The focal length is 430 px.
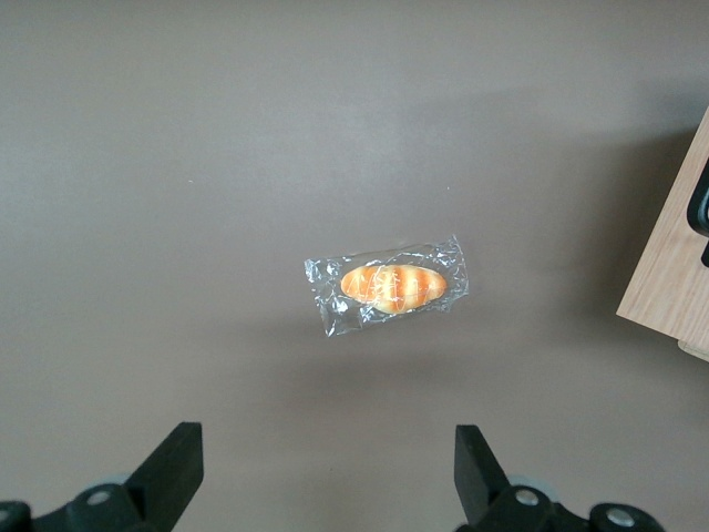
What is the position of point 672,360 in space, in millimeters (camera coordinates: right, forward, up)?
(422, 572, -119)

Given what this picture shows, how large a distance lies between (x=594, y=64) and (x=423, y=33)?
0.22 metres

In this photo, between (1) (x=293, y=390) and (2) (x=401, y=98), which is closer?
(2) (x=401, y=98)

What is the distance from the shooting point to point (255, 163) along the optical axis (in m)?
0.55

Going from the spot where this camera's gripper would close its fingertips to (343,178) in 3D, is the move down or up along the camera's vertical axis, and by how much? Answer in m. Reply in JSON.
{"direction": "up", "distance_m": 0.171}

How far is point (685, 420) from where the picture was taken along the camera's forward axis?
22.83 inches

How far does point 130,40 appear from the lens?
0.53 meters

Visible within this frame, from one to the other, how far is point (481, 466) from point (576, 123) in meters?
0.54

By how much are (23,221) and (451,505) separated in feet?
2.27

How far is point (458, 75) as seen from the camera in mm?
534

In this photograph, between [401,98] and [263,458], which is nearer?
[401,98]

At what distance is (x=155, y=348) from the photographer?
0.57 meters

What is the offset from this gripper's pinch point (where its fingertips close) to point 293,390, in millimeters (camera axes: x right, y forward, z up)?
(-75, 416, -108)

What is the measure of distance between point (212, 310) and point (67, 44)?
14.79 inches

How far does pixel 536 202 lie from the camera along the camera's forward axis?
552 millimetres

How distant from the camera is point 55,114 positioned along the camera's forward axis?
0.54 metres

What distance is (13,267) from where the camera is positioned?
1.857 feet

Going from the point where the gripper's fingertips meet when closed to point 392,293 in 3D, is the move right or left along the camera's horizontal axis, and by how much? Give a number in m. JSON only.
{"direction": "right", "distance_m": 0.056}

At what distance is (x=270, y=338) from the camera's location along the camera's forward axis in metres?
0.57

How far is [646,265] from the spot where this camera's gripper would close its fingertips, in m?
0.36

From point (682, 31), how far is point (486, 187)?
0.981 ft

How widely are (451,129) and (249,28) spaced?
28.0 centimetres

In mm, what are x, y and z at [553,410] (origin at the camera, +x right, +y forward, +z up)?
(265, 579, -188)

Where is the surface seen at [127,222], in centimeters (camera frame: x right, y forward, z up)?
(-29.9, 55.8, 6.5)
